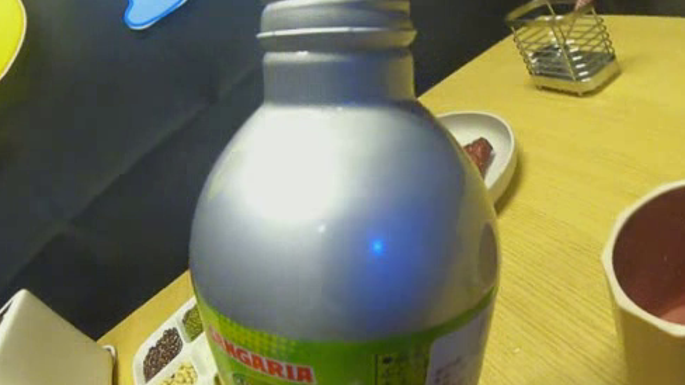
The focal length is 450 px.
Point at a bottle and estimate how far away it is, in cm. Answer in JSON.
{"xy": [340, 245], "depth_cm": 7.2}
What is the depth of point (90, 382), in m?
0.38
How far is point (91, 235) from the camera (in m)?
0.60
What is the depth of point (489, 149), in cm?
41.7
